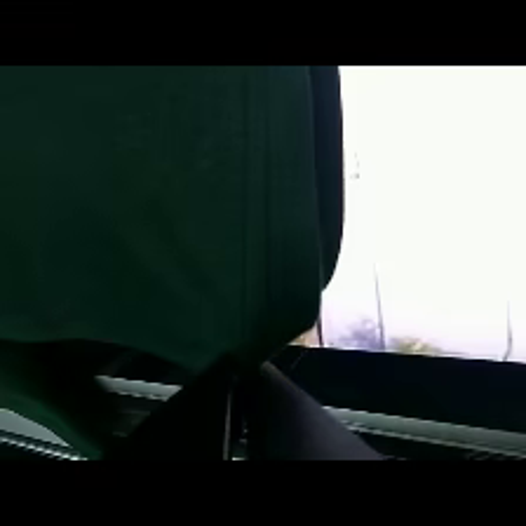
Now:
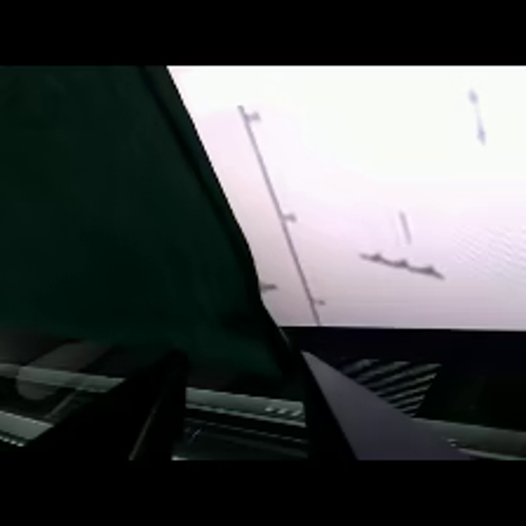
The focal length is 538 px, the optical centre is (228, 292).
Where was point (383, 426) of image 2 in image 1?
on the gripper
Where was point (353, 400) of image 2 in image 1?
on the gripper
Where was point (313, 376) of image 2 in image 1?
on the gripper
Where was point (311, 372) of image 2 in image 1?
on the gripper
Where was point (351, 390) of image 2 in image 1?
on the gripper
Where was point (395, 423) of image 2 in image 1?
on the gripper
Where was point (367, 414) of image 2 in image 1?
on the gripper
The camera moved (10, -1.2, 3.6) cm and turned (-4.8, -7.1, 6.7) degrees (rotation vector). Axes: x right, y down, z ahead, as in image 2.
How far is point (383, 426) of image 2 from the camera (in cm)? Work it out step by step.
Same point in image 1: it moves with the camera, so can't triangulate
Depth ~ 11.1 cm
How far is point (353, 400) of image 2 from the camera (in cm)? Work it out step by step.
Same point in image 1: it moves with the camera, so can't triangulate
Depth ~ 12.5 cm
